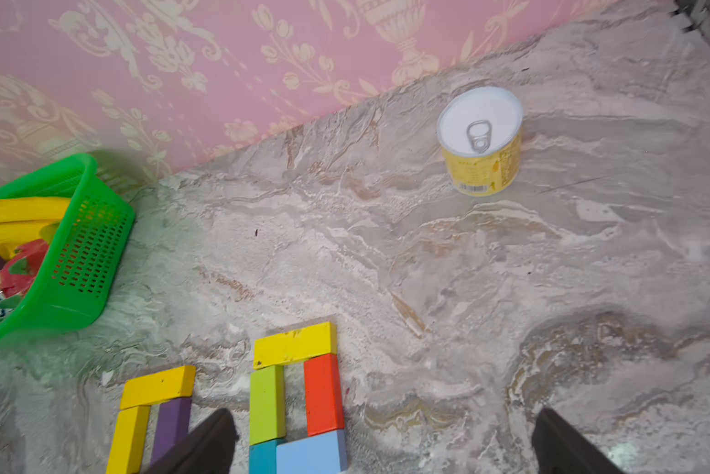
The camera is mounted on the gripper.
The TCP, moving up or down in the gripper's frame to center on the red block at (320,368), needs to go 13.1 centimeters down.
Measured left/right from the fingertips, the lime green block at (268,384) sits 11.0 centimeters left.
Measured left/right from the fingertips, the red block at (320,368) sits 5.7 centimeters left.
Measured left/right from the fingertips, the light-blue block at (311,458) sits 5.9 centimeters left.
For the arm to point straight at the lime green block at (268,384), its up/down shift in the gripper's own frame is 15.3 centimeters down.
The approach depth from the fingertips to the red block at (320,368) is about 14.9 centimeters.
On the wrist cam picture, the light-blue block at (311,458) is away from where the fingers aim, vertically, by 17.2 centimeters down.
